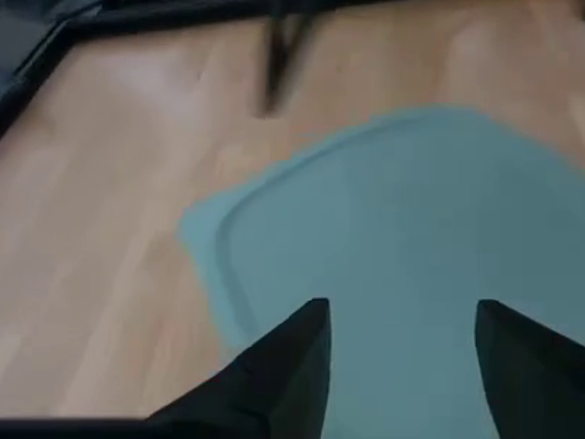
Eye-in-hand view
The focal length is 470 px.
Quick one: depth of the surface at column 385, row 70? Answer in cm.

roughly 39.1 cm

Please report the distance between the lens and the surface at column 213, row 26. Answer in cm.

roughly 51.1 cm

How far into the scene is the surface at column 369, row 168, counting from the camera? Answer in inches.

roughly 12.4 in

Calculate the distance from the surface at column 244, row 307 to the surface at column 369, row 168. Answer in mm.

roughly 123 mm

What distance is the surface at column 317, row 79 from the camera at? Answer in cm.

roughly 40.5 cm

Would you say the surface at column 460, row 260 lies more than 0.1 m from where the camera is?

yep

